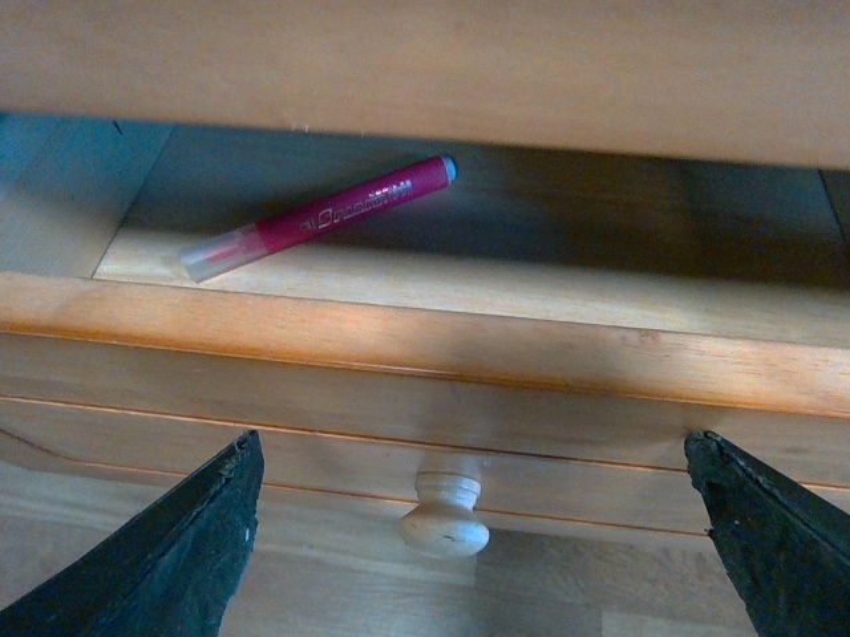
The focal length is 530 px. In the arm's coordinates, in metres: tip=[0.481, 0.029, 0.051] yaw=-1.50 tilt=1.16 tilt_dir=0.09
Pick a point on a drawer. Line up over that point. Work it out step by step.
Drawer: pixel (425, 347)
Where the gripper would land: (467, 443)
Error right in the image ~ -0.007 m
Error up in the image ~ 0.009 m
Image right, in the arm's axes = (cos(yaw), sin(yaw)) = (cos(-1.50), sin(-1.50)) = (0.071, -0.997)
Image up, in the arm's axes = (-sin(yaw), cos(yaw)) = (0.997, 0.071)
Move = error right * image right + error up * image up = -0.007 * (0.071, -0.997) + 0.009 * (0.997, 0.071) = (0.008, 0.008) m
New position = tip + move = (0.481, 0.029) + (0.008, 0.008) = (0.489, 0.037) m
Distance to move = sqrt(0.008**2 + 0.008**2) = 0.011 m
Already lined up (within 0.02 m)? 0.011 < 0.02, so yes
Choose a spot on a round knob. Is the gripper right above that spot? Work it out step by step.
Round knob: pixel (446, 511)
Where the gripper would land: (467, 443)
Error right in the image ~ -0.005 m
Error up in the image ~ -0.003 m
Image right, in the arm's axes = (cos(yaw), sin(yaw)) = (cos(-1.50), sin(-1.50)) = (0.071, -0.997)
Image up, in the arm's axes = (-sin(yaw), cos(yaw)) = (0.997, 0.071)
Move = error right * image right + error up * image up = -0.005 * (0.071, -0.997) + (-0.003) * (0.997, 0.071) = (-0.003, 0.005) m
New position = tip + move = (0.481, 0.029) + (-0.003, 0.005) = (0.478, 0.034) m
Distance to move = sqrt((-0.003)**2 + 0.005**2) = 0.006 m
Lined up (within 0.02 m)? 0.006 < 0.02, so yes
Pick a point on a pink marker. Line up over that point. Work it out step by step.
Pink marker: pixel (318, 218)
Where the gripper would land: (467, 443)
Error right in the image ~ -0.060 m
Error up in the image ~ 0.134 m
Image right, in the arm's axes = (cos(yaw), sin(yaw)) = (cos(-1.50), sin(-1.50)) = (0.071, -0.997)
Image up, in the arm's axes = (-sin(yaw), cos(yaw)) = (0.997, 0.071)
Move = error right * image right + error up * image up = -0.060 * (0.071, -0.997) + 0.134 * (0.997, 0.071) = (0.129, 0.069) m
New position = tip + move = (0.481, 0.029) + (0.129, 0.069) = (0.610, 0.098) m
Distance to move = sqrt(0.129**2 + 0.069**2) = 0.146 m
Already lined up (within 0.02 m)? 0.146 >= 0.02, so no
